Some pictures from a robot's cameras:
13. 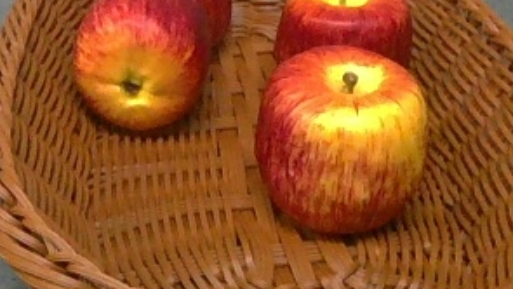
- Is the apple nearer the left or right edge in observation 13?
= right
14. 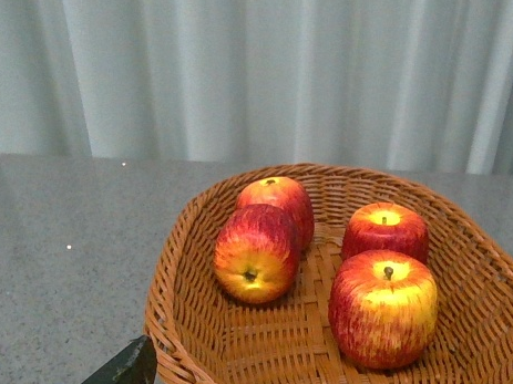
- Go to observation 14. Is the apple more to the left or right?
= right
